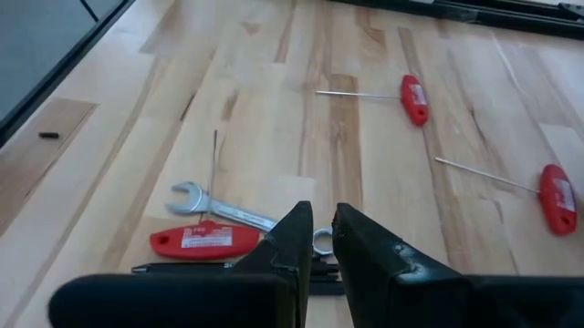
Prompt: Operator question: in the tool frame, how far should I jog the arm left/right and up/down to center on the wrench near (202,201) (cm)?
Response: left: 8.7cm; down: 5.8cm

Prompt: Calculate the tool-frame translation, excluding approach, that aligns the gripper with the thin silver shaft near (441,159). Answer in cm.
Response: right: 13.7cm; down: 4.4cm

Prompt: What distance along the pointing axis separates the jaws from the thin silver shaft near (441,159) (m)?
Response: 0.185m

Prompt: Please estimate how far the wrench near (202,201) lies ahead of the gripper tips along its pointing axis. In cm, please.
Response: 12.0cm

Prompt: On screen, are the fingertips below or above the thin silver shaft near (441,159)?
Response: below

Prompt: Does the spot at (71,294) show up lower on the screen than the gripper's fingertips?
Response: yes

